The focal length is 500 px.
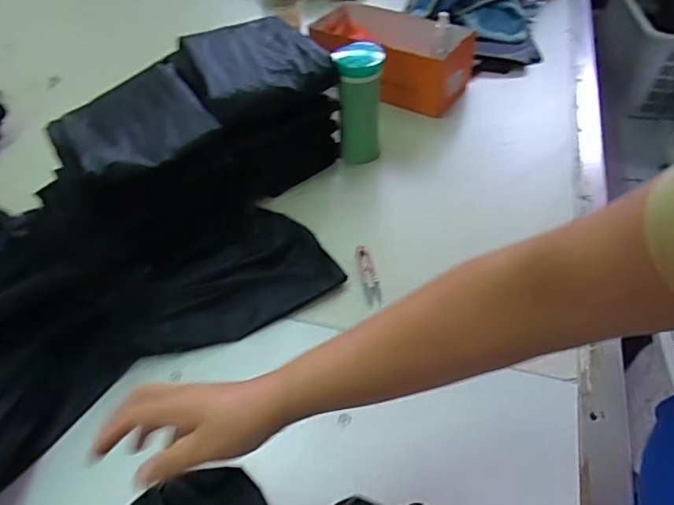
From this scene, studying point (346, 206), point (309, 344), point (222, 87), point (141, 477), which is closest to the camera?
point (141, 477)

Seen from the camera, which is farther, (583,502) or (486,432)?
(486,432)

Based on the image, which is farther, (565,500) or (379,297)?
(379,297)

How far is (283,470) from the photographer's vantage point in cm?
53.4

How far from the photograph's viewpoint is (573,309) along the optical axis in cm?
36.8

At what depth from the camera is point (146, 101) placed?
74.7cm

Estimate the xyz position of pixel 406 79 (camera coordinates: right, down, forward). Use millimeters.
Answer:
(135, -338, 988)

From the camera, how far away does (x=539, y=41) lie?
1.284m

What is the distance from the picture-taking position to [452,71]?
1.013m

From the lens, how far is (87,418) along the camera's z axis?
0.573m

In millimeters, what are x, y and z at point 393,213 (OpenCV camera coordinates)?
(115, -80, 1045)

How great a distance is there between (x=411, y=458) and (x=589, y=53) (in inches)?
44.84

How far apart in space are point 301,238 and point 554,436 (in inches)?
16.13

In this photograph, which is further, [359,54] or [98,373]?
[359,54]

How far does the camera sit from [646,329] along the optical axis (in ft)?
1.153

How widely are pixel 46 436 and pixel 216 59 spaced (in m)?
0.573

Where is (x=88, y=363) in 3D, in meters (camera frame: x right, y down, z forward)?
(-0.299, 0.134, 0.595)

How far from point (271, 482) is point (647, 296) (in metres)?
0.393

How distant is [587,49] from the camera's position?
1.280m

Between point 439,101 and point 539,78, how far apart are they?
0.950 ft

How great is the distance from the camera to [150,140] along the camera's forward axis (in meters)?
0.687

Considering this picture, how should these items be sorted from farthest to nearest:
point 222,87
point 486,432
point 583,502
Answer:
point 222,87 > point 486,432 > point 583,502

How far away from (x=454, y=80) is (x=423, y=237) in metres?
0.327
